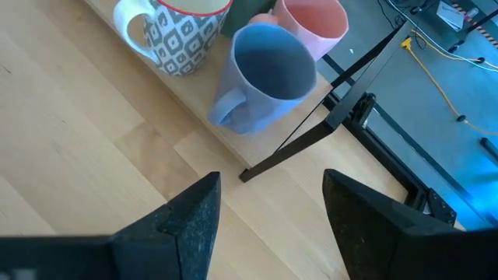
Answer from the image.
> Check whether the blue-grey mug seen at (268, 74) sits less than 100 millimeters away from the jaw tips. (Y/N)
N
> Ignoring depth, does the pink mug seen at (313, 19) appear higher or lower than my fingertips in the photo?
higher
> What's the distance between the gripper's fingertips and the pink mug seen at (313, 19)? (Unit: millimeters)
276
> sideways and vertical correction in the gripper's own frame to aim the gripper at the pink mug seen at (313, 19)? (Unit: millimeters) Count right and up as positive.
68, 87
